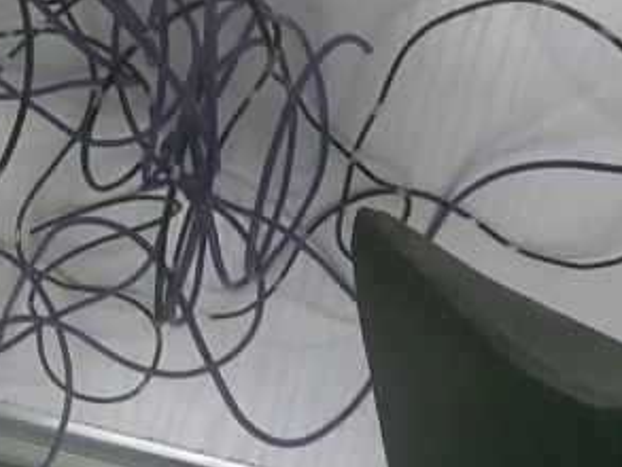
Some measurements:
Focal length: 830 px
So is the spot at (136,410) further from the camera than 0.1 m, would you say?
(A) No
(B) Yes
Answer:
B
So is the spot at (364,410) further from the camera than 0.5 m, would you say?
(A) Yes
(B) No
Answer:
B
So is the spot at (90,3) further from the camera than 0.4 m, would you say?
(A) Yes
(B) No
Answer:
B
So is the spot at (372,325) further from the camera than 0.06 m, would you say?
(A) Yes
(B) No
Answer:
A
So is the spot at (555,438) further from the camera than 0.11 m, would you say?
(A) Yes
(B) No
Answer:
B
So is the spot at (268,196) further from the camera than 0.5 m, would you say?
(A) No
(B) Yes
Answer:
A
